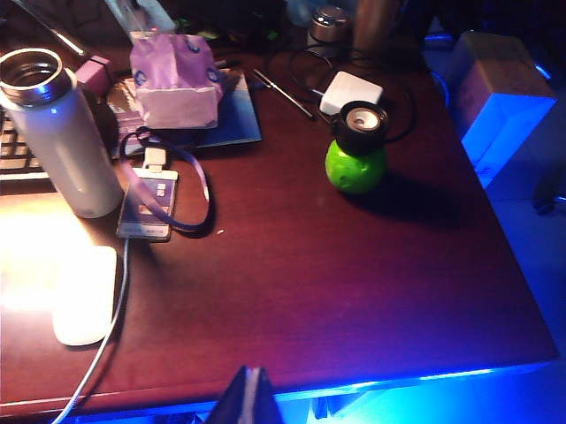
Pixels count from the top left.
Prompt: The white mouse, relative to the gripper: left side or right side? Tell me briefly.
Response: Left, no doubt.

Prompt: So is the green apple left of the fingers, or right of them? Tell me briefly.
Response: Right, judging by the image.

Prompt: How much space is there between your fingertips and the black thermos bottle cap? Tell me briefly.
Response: About 41.9 centimetres from the black thermos bottle cap.

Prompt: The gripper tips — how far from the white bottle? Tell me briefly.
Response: The white bottle is 37.1 centimetres away.

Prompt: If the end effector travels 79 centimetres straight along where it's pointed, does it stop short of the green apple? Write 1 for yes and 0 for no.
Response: 0

